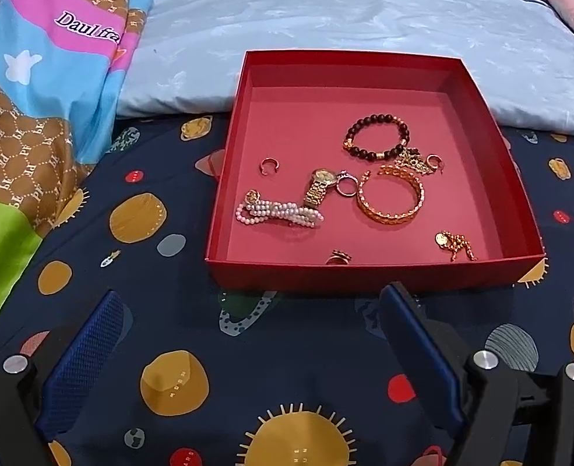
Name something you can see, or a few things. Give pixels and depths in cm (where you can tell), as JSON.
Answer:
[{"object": "planet-print sheet", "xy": [190, 369], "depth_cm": 21.9}, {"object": "red tray", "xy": [369, 273], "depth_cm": 22.2}, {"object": "dark bead bracelet", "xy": [375, 139]}]

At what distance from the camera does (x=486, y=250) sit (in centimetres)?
26.8

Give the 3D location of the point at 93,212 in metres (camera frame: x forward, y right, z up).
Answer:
(0.311, -0.186, 0.016)

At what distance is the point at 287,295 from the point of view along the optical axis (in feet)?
0.83

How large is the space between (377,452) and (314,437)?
0.04 m

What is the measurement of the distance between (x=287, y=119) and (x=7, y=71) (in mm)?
354

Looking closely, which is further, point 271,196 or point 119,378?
point 271,196

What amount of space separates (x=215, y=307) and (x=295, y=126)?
19.3cm

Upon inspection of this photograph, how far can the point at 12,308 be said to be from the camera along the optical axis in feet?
0.78

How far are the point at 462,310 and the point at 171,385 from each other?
0.683 feet

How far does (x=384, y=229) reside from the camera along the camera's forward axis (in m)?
0.28

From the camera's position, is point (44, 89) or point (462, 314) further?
point (44, 89)

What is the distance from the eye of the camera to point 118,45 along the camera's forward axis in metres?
0.44

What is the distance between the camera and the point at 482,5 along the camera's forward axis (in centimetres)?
66.9

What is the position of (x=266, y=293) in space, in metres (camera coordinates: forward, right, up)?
(0.253, -0.014, -0.043)

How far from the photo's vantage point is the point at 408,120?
1.132 feet

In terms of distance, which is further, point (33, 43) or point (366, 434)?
point (33, 43)

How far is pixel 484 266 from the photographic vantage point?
21.5cm
